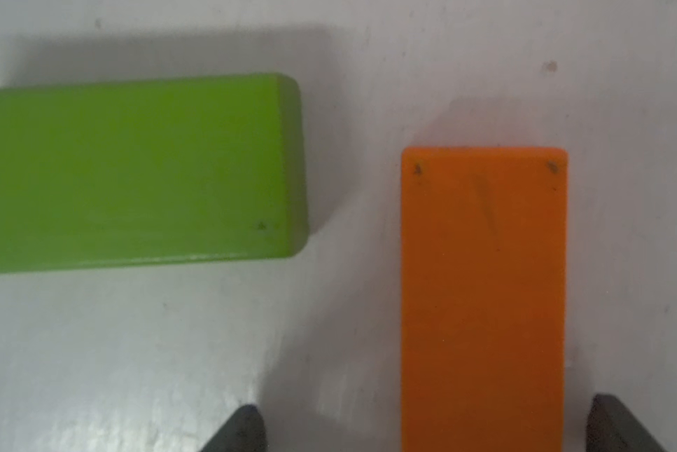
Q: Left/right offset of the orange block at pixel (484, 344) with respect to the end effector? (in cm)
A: Right: 1.2 cm.
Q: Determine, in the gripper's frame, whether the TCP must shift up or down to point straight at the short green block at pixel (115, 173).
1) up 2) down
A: 1) up
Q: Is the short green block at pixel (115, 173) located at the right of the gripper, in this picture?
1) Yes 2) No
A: 2) No
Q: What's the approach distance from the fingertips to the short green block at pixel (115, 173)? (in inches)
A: 0.3 in.
